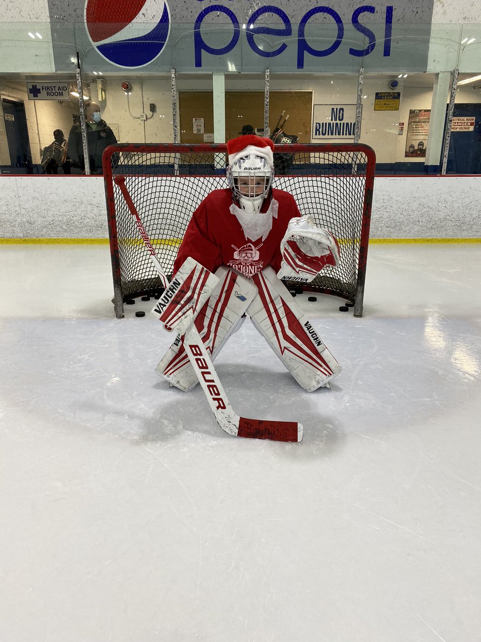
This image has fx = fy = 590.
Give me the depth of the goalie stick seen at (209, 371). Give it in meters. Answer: 2.5m.
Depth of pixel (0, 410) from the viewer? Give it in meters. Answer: 2.7m.
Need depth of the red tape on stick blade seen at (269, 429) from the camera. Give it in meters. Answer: 2.5m.
